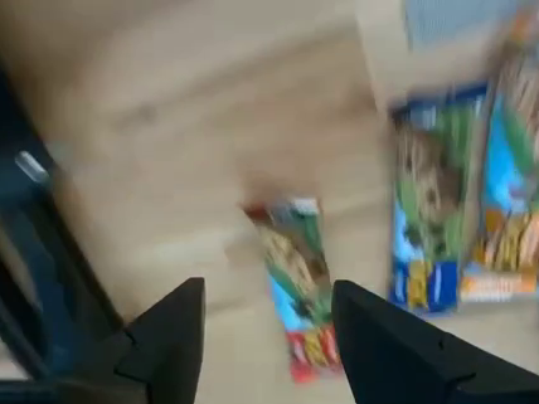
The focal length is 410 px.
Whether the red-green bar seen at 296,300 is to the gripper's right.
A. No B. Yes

B

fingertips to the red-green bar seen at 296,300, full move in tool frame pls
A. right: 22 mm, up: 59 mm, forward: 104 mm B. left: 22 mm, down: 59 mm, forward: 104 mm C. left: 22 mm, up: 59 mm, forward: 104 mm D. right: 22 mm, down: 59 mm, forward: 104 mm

D

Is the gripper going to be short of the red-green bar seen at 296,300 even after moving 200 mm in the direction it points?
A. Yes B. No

B

